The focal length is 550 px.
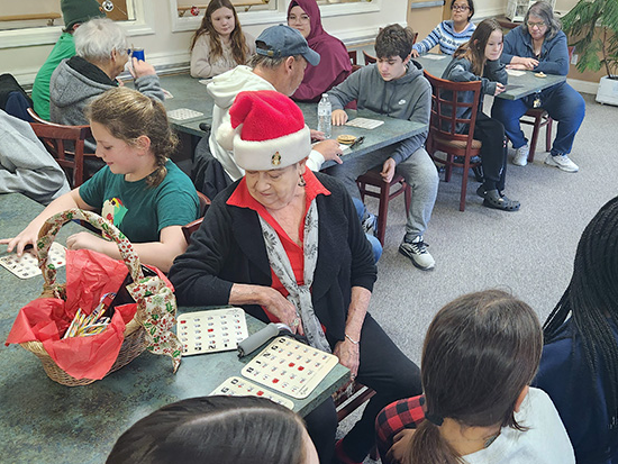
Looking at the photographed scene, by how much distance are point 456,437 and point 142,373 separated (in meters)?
0.71

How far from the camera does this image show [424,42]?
538cm

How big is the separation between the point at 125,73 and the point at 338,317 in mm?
2926

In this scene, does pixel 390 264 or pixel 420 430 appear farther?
pixel 390 264

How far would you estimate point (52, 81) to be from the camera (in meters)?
2.97

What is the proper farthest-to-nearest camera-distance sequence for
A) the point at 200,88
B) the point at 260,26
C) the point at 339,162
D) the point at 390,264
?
1. the point at 260,26
2. the point at 200,88
3. the point at 390,264
4. the point at 339,162

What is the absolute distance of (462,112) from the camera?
13.0 feet

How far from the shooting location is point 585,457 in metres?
1.17

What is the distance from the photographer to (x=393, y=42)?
3186 mm

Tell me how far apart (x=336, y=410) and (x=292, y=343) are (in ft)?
1.41

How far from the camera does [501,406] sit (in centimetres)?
94

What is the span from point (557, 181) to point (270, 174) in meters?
3.66

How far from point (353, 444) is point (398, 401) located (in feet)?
0.98

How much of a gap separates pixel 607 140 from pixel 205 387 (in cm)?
548

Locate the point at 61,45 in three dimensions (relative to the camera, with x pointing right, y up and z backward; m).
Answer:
(-1.42, 1.07, -3.34)

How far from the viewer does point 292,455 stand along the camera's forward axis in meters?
0.63

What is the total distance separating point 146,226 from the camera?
6.16 ft

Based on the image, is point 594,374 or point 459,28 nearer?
point 594,374

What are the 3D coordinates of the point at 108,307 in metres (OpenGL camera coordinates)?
(-0.45, -0.17, -1.27)

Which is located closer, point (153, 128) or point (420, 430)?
point (420, 430)

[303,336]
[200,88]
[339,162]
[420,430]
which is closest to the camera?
[420,430]

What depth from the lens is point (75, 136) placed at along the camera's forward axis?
2.45m

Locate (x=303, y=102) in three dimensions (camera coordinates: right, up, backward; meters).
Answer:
(-0.03, 0.88, -3.82)
